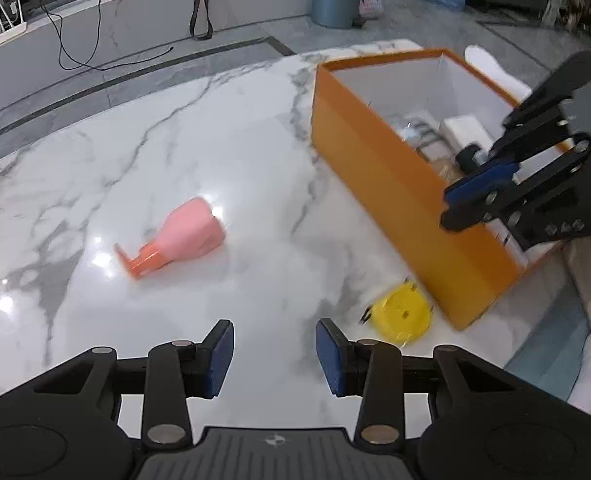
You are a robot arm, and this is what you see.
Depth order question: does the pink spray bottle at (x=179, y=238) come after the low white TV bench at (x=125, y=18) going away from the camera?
no
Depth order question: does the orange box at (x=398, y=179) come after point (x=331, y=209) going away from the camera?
no
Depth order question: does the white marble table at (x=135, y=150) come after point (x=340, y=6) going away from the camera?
no
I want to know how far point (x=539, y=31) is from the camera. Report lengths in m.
2.242
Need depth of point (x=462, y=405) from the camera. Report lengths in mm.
66
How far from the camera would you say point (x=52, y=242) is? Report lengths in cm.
35.4
